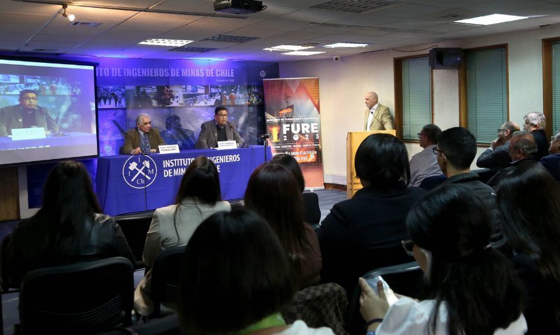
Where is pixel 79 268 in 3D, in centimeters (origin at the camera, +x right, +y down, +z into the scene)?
(-82, 41, 210)

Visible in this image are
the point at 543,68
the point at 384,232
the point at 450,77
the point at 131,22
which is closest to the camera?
the point at 384,232

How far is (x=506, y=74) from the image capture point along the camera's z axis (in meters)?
7.64

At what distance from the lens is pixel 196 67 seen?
9711 mm

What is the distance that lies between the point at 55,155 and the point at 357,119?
546 cm

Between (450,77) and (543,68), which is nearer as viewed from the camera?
(543,68)

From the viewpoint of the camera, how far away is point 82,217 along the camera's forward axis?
2.40m

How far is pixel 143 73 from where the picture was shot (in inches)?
358

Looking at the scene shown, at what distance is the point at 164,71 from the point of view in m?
9.35

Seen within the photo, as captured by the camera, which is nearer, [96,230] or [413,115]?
[96,230]

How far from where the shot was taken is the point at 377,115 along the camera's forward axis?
934 cm

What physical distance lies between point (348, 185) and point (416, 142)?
1860 millimetres

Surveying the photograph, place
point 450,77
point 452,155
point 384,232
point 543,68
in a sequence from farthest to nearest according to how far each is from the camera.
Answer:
point 450,77 → point 543,68 → point 452,155 → point 384,232

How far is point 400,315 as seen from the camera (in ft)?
4.24

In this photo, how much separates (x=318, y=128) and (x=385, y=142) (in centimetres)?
791

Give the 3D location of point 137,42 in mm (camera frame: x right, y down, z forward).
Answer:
(-1994, -1752, 7125)

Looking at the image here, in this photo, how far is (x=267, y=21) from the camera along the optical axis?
19.1ft

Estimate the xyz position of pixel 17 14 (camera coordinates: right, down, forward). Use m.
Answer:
(-2.55, -1.49, 4.94)

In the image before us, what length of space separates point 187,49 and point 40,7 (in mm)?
3496

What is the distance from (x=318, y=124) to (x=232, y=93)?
1.83 metres

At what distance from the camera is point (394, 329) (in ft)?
4.25

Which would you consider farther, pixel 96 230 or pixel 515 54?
pixel 515 54

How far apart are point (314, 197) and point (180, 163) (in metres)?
4.81
